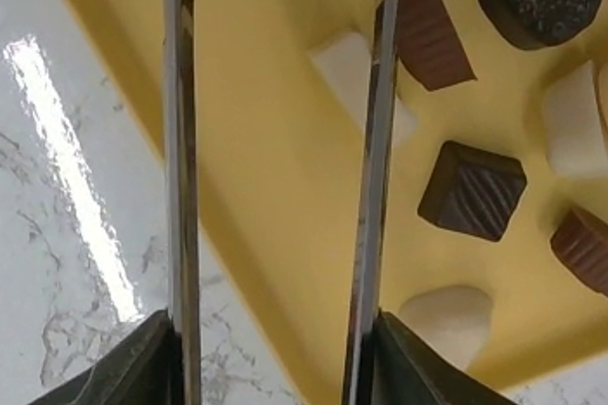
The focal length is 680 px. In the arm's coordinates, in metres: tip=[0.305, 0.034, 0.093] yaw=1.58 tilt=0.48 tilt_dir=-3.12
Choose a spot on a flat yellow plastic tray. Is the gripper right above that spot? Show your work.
Flat yellow plastic tray: at (269, 77)
Where the gripper would land: (275, 203)
Gap right in the image ~ -0.002 m
Gap up in the image ~ 0.042 m
Image right, in the arm's axes = (cos(yaw), sin(yaw)) = (cos(1.58), sin(1.58)) = (-0.009, 1.000)
Image up, in the arm's axes = (-sin(yaw), cos(yaw)) = (-1.000, -0.009)
Move = gap right * image right + gap up * image up = -0.002 * (-0.009, 1.000) + 0.042 * (-1.000, -0.009) = (-0.042, -0.002) m
Goal = tip + move = (0.305, 0.034) + (-0.042, -0.002) = (0.263, 0.032) m
Distance to move = sqrt((-0.042)**2 + (-0.002)**2) = 0.042 m
Lined up (within 0.02 m)? 0.042 >= 0.02, so no
